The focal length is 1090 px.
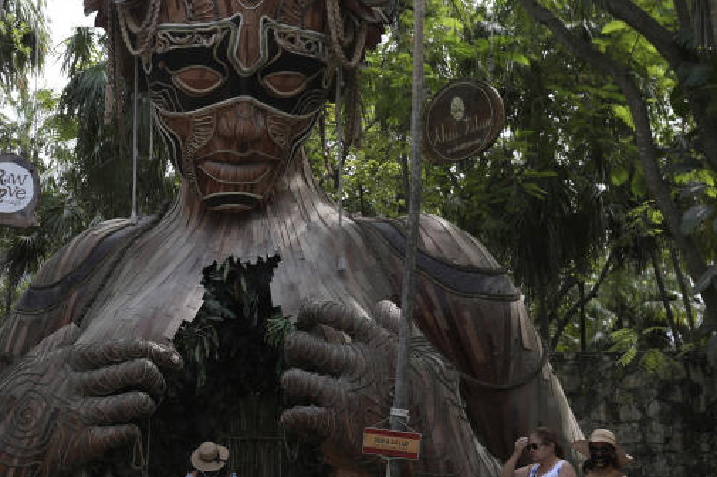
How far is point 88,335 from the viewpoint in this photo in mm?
7681

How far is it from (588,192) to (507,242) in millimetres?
1276

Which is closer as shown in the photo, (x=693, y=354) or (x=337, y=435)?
(x=337, y=435)

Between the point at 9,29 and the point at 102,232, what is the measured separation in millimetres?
4244

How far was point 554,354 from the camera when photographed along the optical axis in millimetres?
10919

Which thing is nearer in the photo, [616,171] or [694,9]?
[694,9]

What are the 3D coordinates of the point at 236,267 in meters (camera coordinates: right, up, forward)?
(-0.92, -0.22, 8.15)

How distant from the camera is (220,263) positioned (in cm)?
813

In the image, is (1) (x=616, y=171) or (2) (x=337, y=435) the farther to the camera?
(1) (x=616, y=171)

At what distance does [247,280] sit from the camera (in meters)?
8.14

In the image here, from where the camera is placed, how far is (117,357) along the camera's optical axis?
731 centimetres

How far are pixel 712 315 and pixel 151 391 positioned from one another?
4623 mm

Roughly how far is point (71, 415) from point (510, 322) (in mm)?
3252

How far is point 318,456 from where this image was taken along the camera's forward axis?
363 inches

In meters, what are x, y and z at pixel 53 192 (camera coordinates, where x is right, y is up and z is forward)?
(-5.21, 0.79, 18.31)

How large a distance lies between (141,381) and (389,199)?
740 centimetres

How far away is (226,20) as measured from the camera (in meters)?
7.91

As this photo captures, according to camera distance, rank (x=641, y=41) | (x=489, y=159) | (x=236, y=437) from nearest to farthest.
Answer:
(x=236, y=437)
(x=641, y=41)
(x=489, y=159)

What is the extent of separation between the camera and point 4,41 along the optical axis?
12.4m

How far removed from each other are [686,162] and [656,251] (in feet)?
24.0

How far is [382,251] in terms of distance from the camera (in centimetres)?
851

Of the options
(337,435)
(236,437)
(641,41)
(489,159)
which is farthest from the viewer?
(489,159)

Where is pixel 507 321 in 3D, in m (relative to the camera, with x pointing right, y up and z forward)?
(1.11, -0.62, 8.16)
